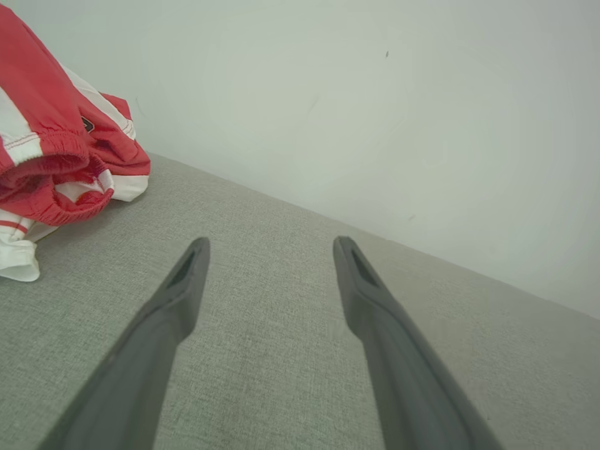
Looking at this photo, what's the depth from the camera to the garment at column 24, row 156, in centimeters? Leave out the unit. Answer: 17.8
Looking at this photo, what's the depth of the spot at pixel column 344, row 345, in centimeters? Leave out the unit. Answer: 25.0
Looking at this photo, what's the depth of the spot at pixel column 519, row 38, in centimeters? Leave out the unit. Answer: 50.2
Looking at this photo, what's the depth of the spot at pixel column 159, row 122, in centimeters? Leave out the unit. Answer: 58.0
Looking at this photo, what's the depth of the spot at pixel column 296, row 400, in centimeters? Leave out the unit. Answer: 19.9
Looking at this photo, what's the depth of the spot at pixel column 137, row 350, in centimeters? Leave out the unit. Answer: 6.2
